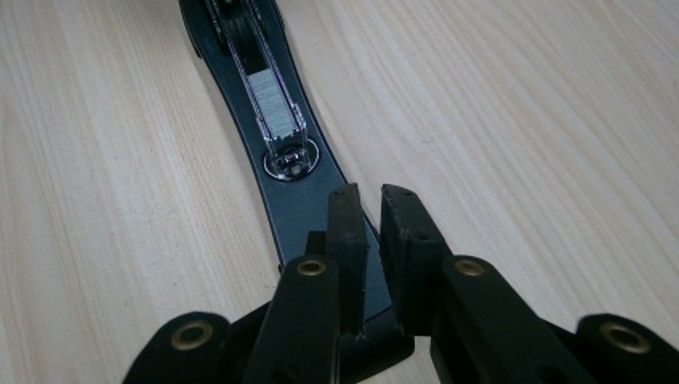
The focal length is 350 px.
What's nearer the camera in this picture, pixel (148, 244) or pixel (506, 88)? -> Pixel (148, 244)
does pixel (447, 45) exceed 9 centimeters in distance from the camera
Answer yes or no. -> Yes
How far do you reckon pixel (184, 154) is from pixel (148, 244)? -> 5.0 centimeters
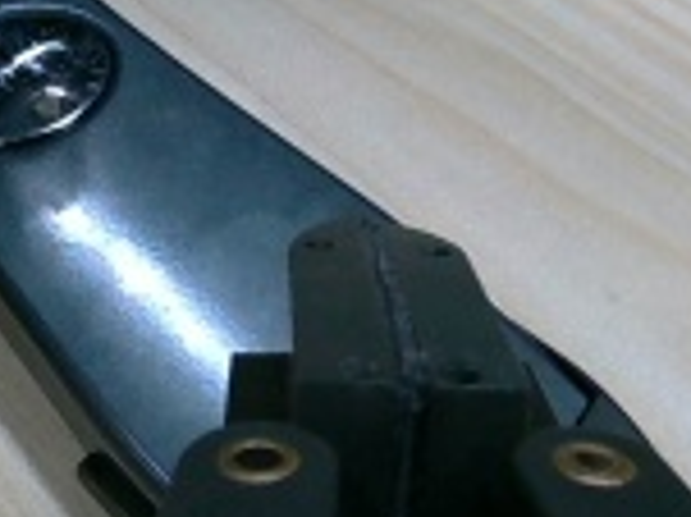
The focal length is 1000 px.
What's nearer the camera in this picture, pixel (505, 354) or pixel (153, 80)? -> Pixel (505, 354)
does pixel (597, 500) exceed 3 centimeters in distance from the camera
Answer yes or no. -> Yes
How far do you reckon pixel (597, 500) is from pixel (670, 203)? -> 9.8 centimeters
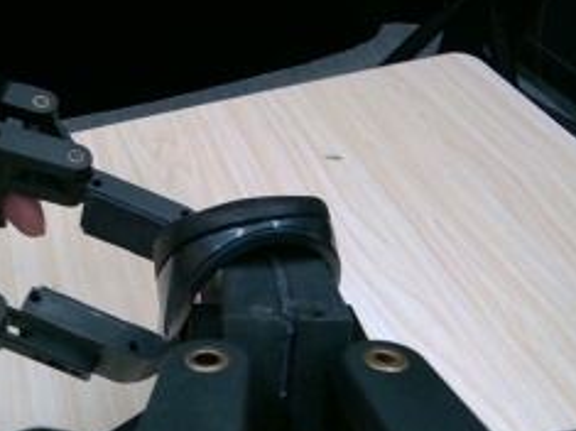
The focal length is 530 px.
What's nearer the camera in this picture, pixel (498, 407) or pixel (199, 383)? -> Pixel (199, 383)
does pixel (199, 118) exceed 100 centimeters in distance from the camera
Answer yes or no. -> No
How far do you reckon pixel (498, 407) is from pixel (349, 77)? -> 34.7 centimeters
